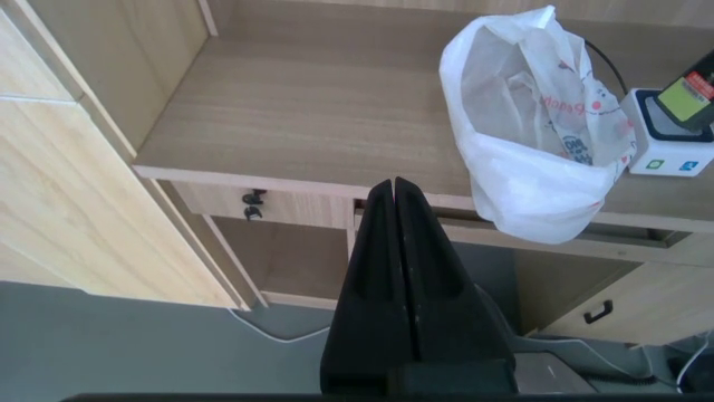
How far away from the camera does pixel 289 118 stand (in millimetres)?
559

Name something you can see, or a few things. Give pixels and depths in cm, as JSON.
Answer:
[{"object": "white plastic shopping bag", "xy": [536, 112], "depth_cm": 56.7}]

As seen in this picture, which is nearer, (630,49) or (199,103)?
(199,103)

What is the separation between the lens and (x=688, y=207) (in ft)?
1.577

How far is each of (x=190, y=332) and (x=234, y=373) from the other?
0.613 feet

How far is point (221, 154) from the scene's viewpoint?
51.5 centimetres

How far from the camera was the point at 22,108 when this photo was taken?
0.432 m

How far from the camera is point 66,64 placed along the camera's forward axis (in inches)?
15.52

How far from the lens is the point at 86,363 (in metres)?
1.006

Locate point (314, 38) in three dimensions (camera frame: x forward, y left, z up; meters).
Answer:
(0.686, 0.078, 0.315)

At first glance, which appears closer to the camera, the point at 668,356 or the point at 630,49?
the point at 630,49

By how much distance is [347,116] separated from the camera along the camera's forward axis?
563mm

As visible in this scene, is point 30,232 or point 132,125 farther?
point 30,232

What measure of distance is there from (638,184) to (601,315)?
1.272ft

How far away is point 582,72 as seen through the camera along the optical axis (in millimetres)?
514

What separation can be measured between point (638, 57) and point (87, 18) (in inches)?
33.73

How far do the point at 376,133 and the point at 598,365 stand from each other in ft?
3.189

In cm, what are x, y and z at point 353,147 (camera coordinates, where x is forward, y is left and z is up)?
(52.7, 0.4, 8.3)
